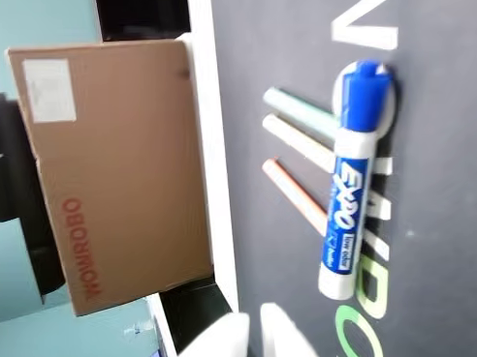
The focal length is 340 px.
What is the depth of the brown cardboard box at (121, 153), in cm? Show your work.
Real size ~ 36.4 cm
Endpoints: (96, 45), (154, 293)
Size in pixels = sqrt((154 - 96)**2 + (293 - 45)**2) = 255 px
Depth = focal length * real size / size in pixels = 340 * 36.4 / 255 = 48.5 cm
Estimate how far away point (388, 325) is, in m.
0.16
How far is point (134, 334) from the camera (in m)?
2.72
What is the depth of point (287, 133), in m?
0.21
